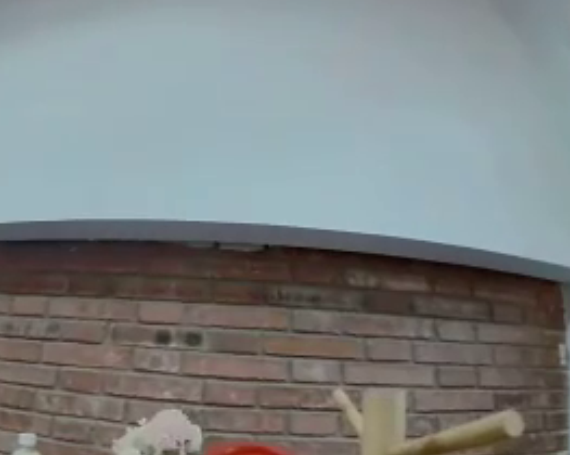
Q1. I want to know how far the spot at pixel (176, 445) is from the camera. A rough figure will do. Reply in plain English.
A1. It's roughly 38 cm from the lens.

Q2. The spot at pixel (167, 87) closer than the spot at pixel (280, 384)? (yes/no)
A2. no

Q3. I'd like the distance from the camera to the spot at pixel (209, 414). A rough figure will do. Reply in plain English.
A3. 61 cm, roughly.

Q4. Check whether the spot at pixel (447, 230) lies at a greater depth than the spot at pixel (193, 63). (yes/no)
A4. no

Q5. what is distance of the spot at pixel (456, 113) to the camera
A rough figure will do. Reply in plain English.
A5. 92 cm.

